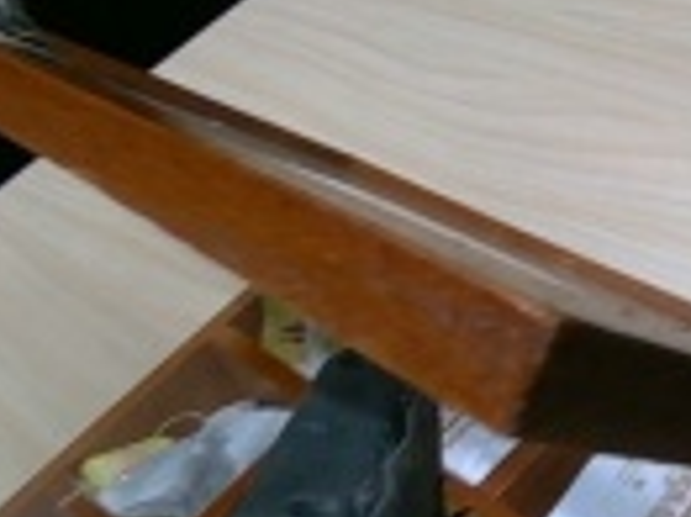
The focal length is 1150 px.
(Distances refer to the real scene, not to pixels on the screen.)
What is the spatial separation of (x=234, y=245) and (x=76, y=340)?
0.407 meters

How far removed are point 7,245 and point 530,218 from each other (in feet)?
0.856

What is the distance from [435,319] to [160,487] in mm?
261

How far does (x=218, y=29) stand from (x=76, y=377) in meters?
0.242

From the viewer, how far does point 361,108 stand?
524mm

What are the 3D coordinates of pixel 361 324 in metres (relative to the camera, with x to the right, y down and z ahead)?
(0.001, 0.005, 0.081)

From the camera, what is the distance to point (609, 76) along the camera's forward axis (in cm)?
46.4

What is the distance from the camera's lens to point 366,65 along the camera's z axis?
1.804 ft

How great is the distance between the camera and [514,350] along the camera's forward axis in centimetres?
6.9

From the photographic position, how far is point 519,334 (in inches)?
2.73

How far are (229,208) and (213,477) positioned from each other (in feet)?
0.809

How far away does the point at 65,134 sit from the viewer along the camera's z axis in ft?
0.364

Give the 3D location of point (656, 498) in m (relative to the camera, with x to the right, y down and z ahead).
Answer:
(0.074, 0.057, 0.263)

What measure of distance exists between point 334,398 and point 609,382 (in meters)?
0.024

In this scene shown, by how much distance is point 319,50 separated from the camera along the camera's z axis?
0.579 m

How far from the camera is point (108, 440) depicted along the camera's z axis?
35.7 cm

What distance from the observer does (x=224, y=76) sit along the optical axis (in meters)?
0.597

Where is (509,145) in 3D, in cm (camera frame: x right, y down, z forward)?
(6.6, -4.5, 45.9)
